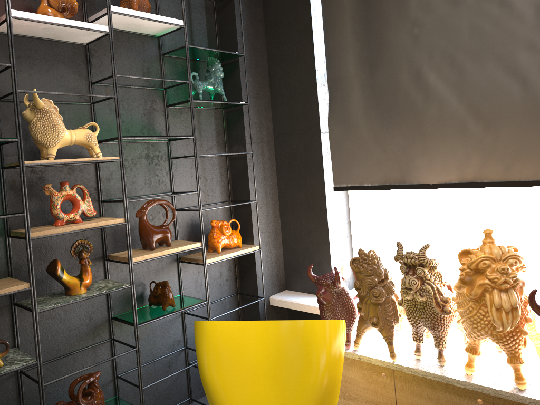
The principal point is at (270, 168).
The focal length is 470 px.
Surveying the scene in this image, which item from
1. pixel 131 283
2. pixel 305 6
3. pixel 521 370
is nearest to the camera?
pixel 521 370

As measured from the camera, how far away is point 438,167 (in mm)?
2658

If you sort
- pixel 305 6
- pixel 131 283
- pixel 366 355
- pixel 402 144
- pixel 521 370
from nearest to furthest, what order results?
1. pixel 521 370
2. pixel 366 355
3. pixel 131 283
4. pixel 402 144
5. pixel 305 6

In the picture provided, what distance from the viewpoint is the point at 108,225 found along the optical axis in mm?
2401

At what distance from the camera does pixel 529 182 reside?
2361 mm

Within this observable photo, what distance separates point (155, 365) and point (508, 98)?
99.6 inches

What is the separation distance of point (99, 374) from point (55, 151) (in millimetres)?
1173

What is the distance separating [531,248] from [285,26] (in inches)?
84.0

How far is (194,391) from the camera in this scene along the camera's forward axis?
10.1 feet

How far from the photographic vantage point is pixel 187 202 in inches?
123

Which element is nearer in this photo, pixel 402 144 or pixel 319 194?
pixel 402 144

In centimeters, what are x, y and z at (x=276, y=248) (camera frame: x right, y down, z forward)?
(5, 59, 347)

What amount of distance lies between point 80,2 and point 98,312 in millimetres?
1750

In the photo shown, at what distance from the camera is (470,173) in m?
2.56

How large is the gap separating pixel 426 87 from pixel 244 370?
1.81m

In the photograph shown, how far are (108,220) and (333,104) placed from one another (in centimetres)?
161

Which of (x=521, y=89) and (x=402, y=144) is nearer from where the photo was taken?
(x=521, y=89)

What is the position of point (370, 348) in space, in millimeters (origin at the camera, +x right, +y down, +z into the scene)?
(517, 928, 2403)

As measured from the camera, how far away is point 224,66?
11.1 feet

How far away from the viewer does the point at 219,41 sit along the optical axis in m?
3.39

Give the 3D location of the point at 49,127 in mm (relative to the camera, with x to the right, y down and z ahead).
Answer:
(-1065, -197, 2251)

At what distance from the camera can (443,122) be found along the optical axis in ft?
8.57
